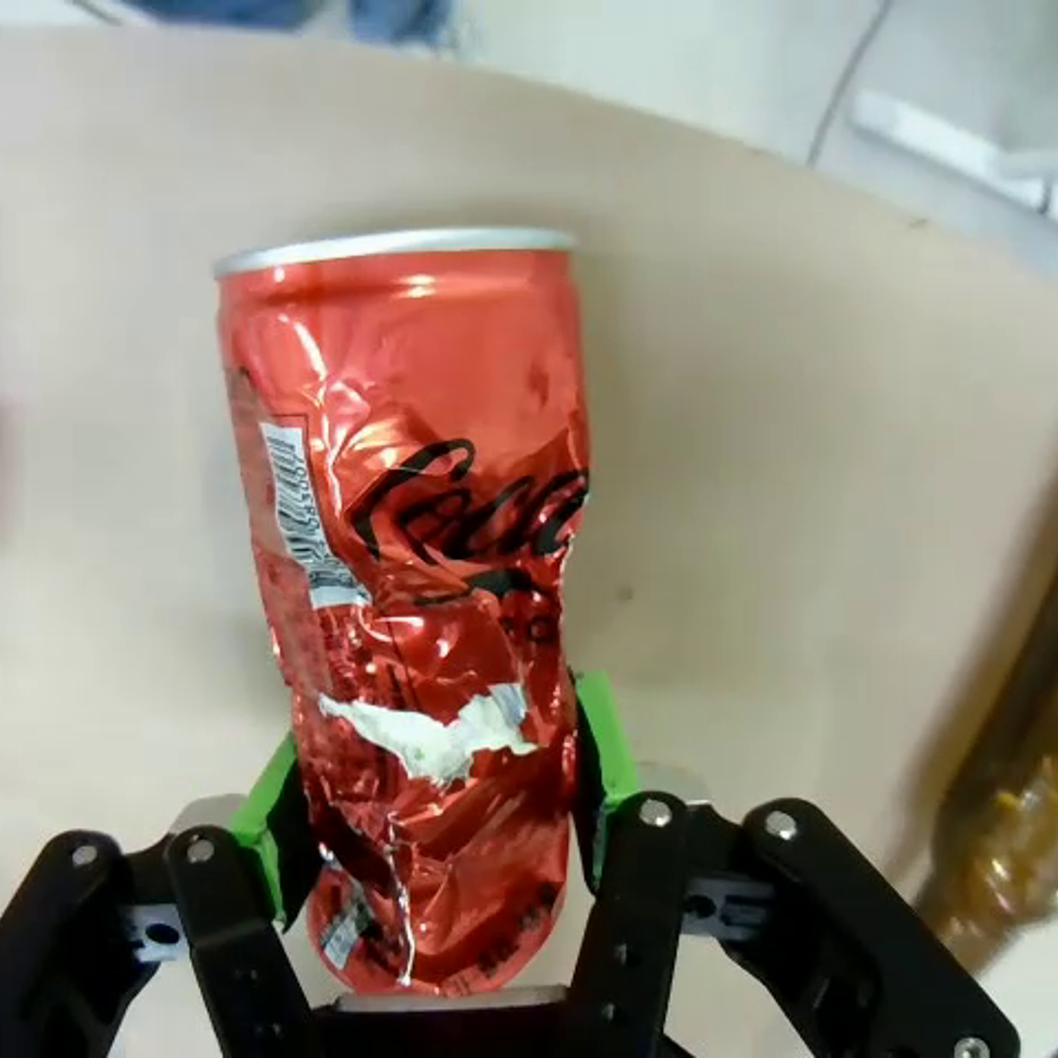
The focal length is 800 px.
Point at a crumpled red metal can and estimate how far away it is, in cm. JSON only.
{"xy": [422, 598], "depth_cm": 10.3}
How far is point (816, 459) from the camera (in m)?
0.153
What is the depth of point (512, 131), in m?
0.135
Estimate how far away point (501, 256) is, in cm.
9.3
